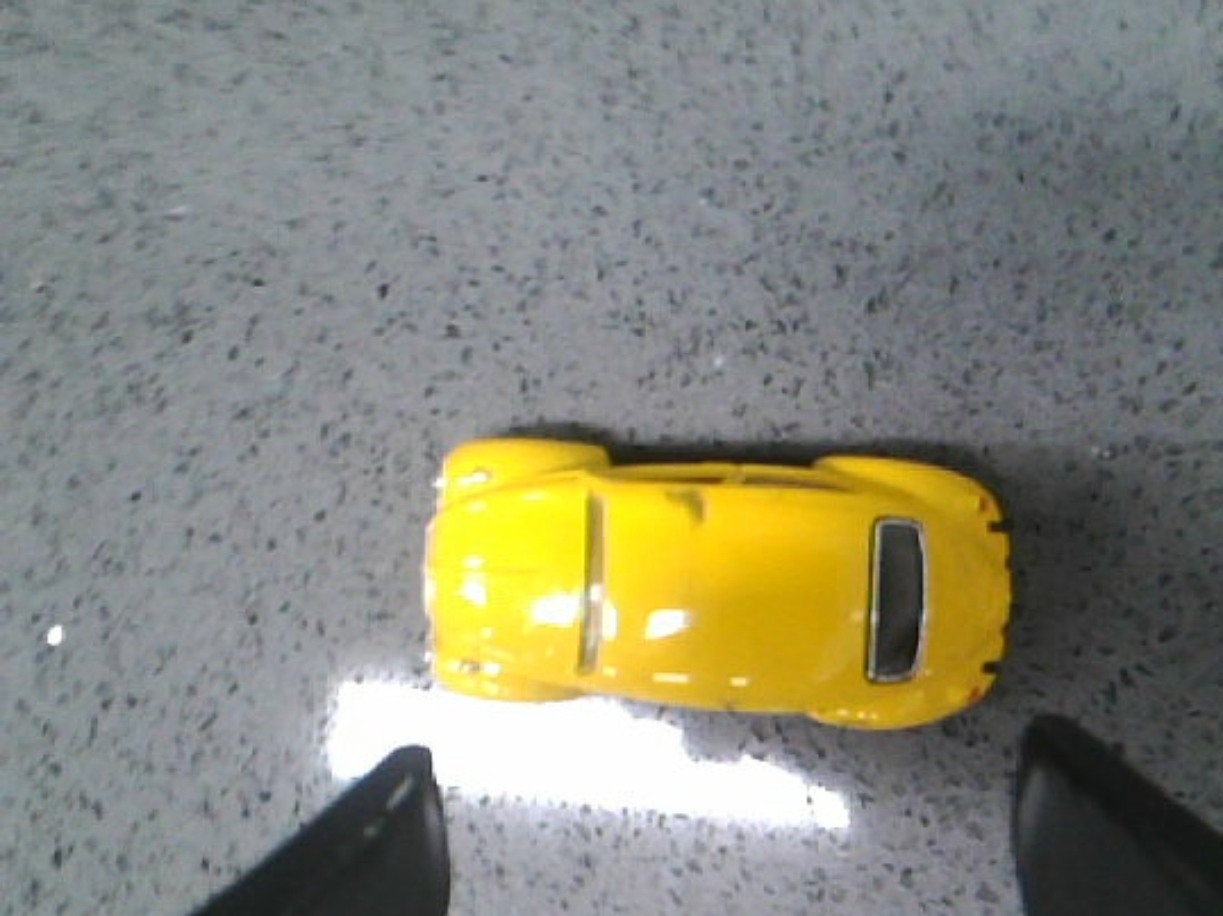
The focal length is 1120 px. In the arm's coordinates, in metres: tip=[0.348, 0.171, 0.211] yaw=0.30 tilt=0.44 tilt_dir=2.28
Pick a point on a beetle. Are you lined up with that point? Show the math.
Beetle: at (717, 612)
Where the gripper would land: (824, 721)
Offset right in the picture ≈ -0.016 m
Offset up in the picture ≈ 0.019 m
Picture right, in the arm's axes = (cos(yaw), sin(yaw)) = (cos(0.30), sin(0.30)) = (0.955, 0.296)
Picture up, in the arm's axes = (-sin(yaw), cos(yaw)) = (-0.296, 0.955)
Move = offset right * picture right + offset up * picture up = -0.016 * (0.955, 0.296) + 0.019 * (-0.296, 0.955) = (-0.021, 0.013) m
Goal = tip + move = (0.348, 0.171) + (-0.021, 0.013) = (0.327, 0.184) m
Distance to move = sqrt((-0.021)^2 + 0.013^2) = 0.025 m
Lined up (within 0.02 m)? 0.025 >= 0.02, so no
